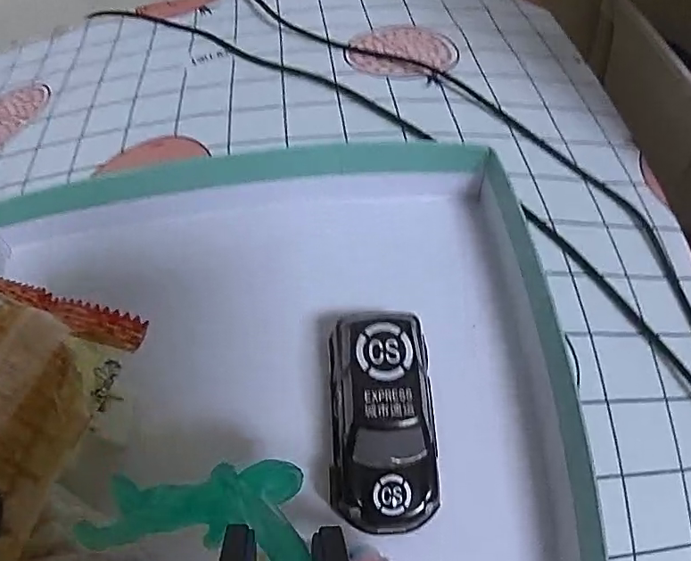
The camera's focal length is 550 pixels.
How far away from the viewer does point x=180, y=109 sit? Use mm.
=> 292
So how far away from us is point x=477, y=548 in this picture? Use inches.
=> 6.3
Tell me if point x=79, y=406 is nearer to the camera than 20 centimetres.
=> Yes.
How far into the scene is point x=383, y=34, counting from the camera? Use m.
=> 0.333
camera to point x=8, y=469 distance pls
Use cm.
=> 10.3
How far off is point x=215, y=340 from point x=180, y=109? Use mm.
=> 157
